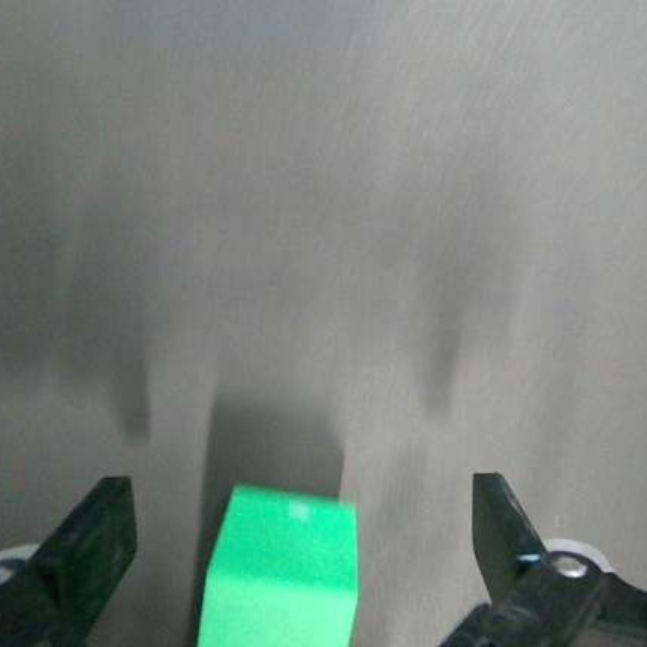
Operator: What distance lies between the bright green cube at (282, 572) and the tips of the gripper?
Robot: 2 centimetres
